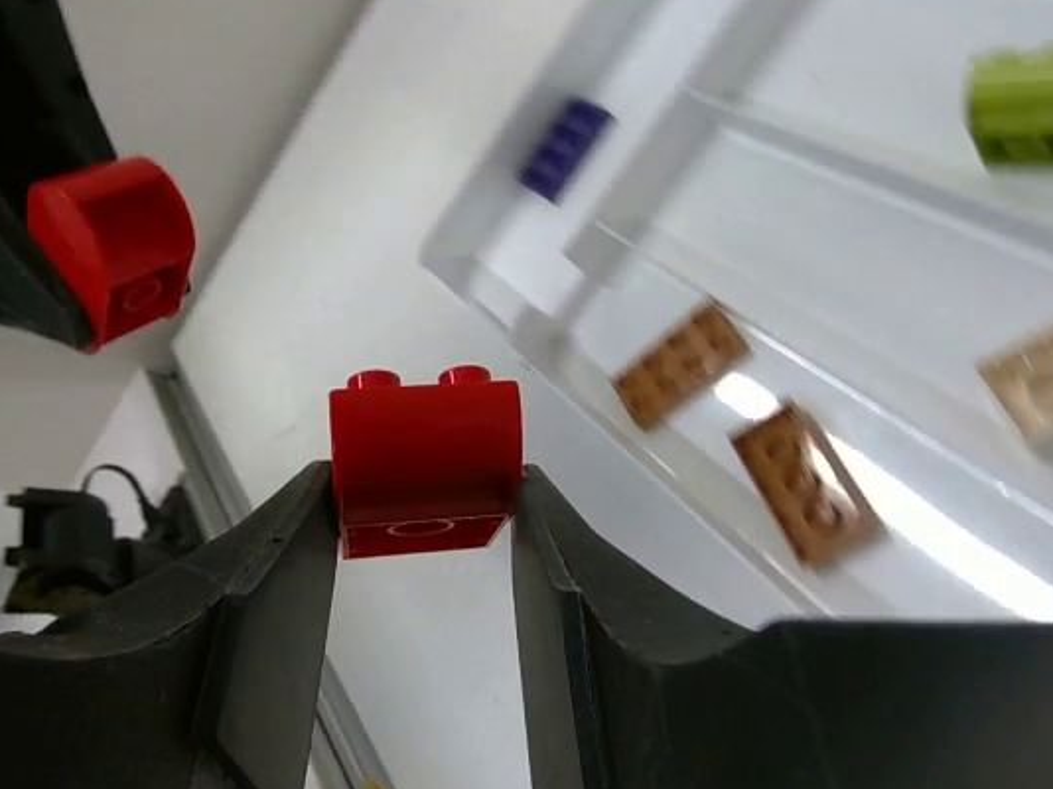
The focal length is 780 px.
Moving the orange brick near 817,503 horizontally to reach the red lego near 426,456: right or left?
Options: left | right
left
Can you confirm whether the red lego near 426,456 is wider than 7.4 centimeters?
Options: Yes | No
No
Thinking about the orange brick near 817,503, would the red lego near 426,456 need to go farther away from the camera or closer to the camera to end up in the same spot?
Options: farther | closer
farther
Is the orange brick near 817,503 too wide to fit in a gripper that opens to 8.2 centimeters?
Options: Yes | No
No
